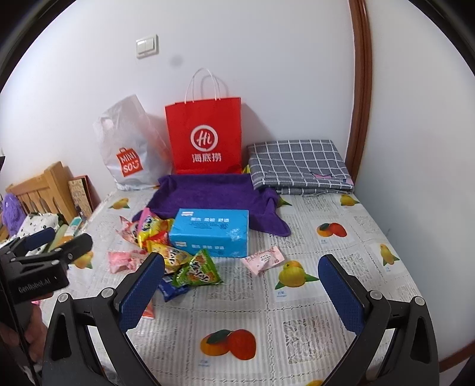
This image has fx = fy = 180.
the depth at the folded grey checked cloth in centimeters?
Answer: About 57.7 centimetres
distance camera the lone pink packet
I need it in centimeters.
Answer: About 33.5 centimetres
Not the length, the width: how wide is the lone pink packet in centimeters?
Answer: About 3.8 centimetres
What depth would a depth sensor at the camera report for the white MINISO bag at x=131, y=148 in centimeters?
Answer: About 48.8 centimetres
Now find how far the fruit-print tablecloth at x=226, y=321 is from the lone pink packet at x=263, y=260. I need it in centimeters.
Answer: About 13.6 centimetres
